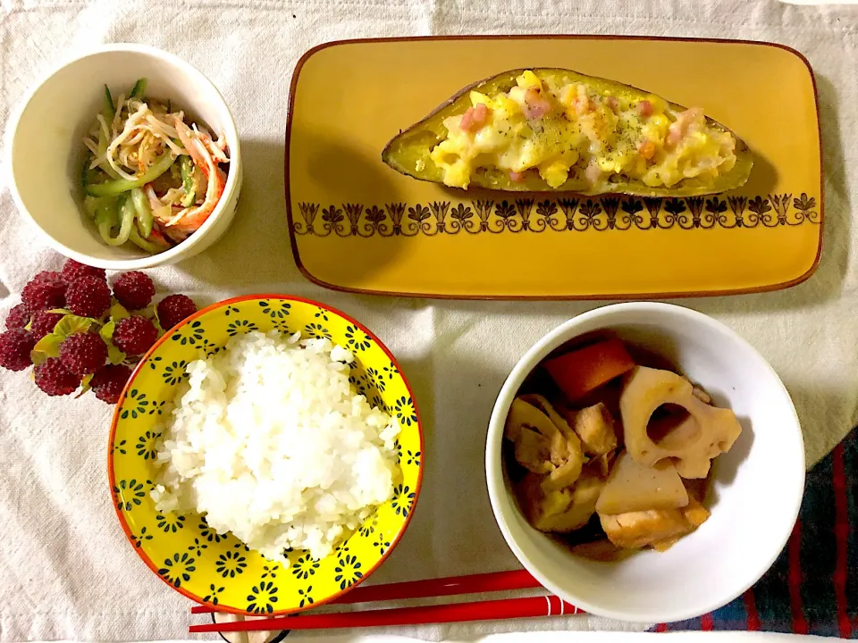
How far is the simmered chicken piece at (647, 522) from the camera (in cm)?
25.9
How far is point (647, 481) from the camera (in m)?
0.263
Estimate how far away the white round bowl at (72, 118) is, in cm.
29.4
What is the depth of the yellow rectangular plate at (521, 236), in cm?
33.4
